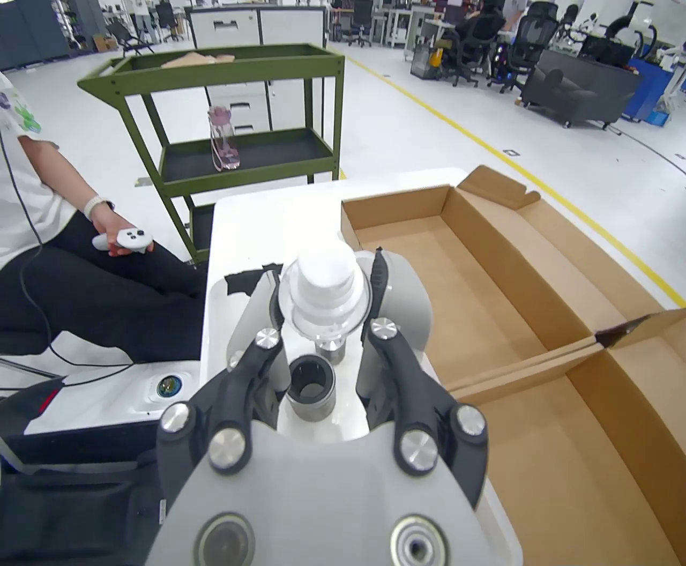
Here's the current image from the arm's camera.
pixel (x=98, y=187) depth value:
156.0 centimeters
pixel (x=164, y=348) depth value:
56.4 centimeters
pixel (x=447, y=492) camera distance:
5.0 centimeters
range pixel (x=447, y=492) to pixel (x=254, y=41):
172.3 centimeters
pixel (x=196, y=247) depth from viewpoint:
98.6 centimeters
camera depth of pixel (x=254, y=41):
122.2 centimeters
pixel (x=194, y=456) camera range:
6.1 centimeters
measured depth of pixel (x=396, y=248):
44.9 centimeters
